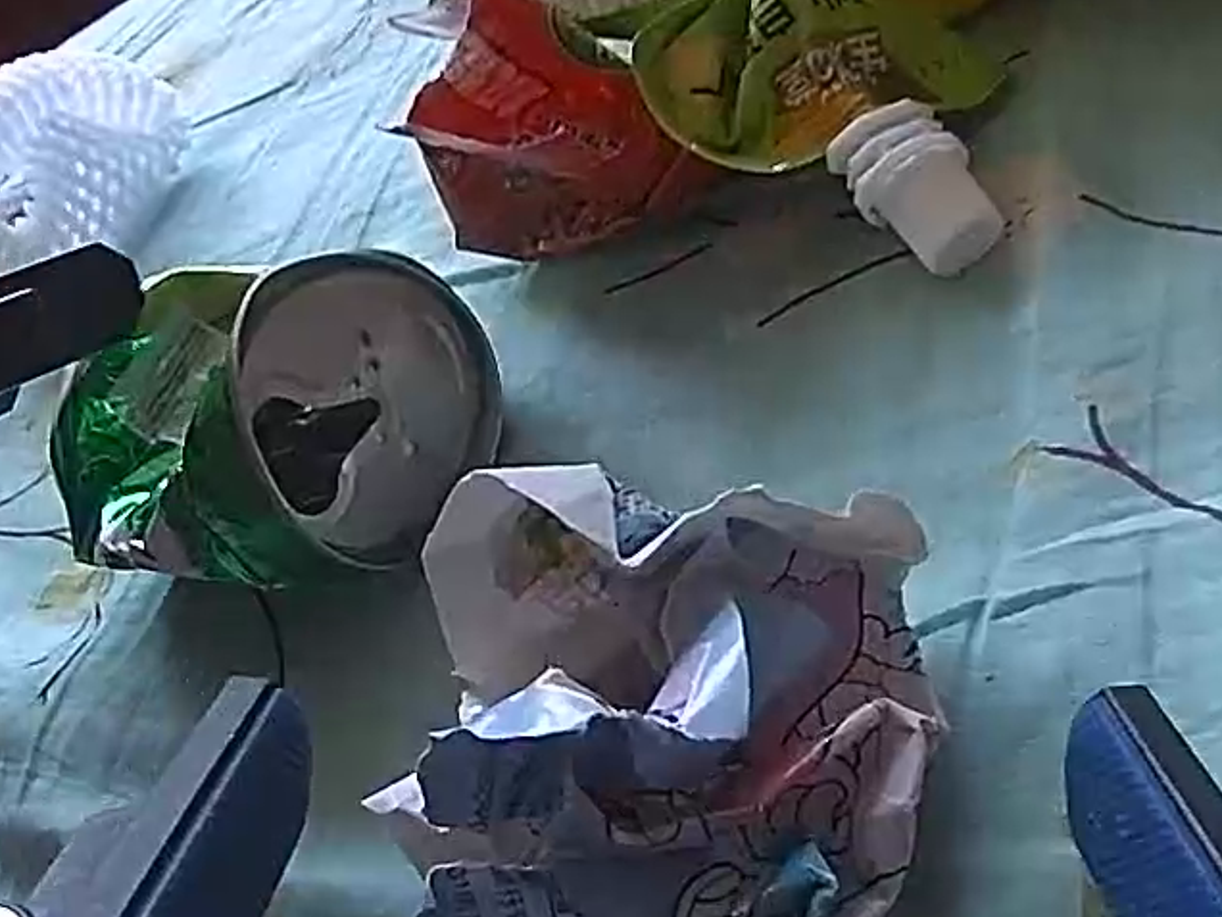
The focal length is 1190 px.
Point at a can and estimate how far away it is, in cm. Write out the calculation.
Pixel: (287, 423)
Edge pixels: (259, 271), (293, 582)
Span in the image = sqrt((293 - 259)^2 + (582 - 271)^2) = 313 px
Actual span ≈ 5.0 cm
Depth = focal length * actual span / span in the image = 1190 * 5.0 / 313 = 19.0 cm
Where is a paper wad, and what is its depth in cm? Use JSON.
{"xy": [659, 823], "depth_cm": 11.0}
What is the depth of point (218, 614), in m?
0.21
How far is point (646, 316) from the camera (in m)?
0.21
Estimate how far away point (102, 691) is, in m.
0.21
